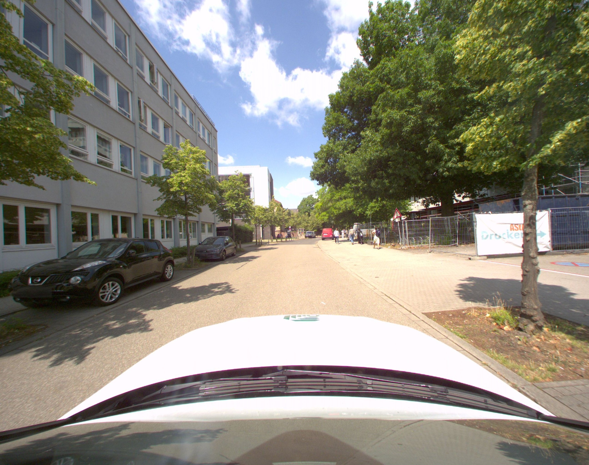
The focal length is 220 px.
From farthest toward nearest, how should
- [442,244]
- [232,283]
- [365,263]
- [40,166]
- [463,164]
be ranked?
[442,244] > [365,263] > [232,283] > [40,166] > [463,164]

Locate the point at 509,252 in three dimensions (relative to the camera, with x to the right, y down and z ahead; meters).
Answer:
(9.02, 0.88, 9.43)

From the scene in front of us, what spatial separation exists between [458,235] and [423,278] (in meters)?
18.7

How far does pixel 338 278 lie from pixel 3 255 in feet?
38.7

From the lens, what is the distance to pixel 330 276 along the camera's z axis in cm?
744

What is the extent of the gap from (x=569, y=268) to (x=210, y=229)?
2868 centimetres

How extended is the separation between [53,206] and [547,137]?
15119 mm

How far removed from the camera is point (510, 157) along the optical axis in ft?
9.90

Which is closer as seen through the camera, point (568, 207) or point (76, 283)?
point (76, 283)

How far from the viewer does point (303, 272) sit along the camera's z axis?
27.0ft

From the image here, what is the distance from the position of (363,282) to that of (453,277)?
2.58m

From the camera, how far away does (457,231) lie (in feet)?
71.1

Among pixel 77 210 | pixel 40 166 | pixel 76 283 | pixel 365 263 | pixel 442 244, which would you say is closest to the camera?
pixel 40 166

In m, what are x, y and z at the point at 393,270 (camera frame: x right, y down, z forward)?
(3.35, 1.39, 7.79)

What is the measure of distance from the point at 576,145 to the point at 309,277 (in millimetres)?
6097

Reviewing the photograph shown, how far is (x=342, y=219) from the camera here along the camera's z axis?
44.8 metres

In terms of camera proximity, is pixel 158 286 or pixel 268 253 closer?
pixel 158 286

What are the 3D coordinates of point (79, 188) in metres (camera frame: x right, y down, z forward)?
(-10.47, -2.00, 10.54)

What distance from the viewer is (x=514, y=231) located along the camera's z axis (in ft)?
31.0

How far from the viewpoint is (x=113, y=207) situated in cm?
1251

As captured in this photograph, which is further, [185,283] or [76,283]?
[185,283]

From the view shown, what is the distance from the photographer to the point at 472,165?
3313mm

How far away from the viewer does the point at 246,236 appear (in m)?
38.2
